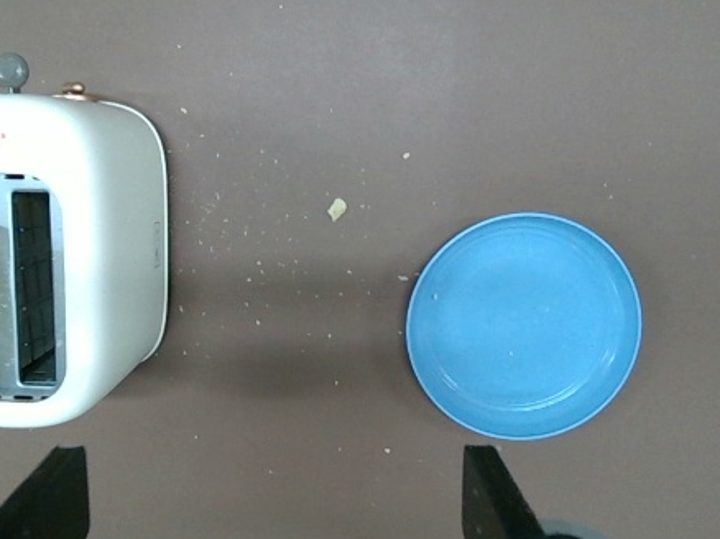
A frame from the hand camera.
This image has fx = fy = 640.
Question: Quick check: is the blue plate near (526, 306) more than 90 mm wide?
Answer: Yep

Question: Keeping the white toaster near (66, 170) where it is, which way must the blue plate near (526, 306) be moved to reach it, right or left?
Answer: Left

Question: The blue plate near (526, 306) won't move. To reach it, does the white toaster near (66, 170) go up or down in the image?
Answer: Down

